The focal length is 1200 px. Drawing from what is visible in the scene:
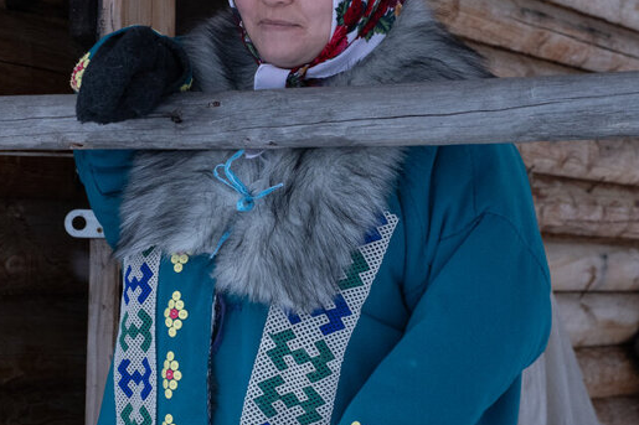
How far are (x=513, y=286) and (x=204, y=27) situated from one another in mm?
789

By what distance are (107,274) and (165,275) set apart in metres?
0.64

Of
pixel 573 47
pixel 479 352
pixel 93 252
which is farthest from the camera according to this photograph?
pixel 573 47

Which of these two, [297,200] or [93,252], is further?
[93,252]

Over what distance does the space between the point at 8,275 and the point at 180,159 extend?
51.0 inches

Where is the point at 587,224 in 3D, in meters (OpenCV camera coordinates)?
(1.11, 0.05, 5.06)

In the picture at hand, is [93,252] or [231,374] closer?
[231,374]

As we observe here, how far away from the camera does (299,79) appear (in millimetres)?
2091

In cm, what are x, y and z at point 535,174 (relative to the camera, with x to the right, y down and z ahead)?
(84, -15, 474)

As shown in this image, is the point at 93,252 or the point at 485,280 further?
the point at 93,252

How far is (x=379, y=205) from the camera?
6.25 ft

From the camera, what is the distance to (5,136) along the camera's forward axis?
210cm

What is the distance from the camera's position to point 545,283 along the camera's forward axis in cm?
190

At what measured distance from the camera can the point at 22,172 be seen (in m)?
3.29

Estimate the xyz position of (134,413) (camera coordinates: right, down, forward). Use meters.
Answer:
(-0.32, 0.35, 2.05)

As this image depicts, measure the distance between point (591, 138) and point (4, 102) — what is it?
1049 mm

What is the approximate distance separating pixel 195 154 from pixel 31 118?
293 millimetres

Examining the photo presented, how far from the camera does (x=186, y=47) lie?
2.19m

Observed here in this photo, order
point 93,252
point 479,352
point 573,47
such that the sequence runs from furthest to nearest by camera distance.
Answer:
1. point 573,47
2. point 93,252
3. point 479,352

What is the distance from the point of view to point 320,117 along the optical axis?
1.84 meters

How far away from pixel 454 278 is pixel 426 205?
6.1 inches

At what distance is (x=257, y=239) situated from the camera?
76.2 inches

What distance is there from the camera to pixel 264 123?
6.16 ft
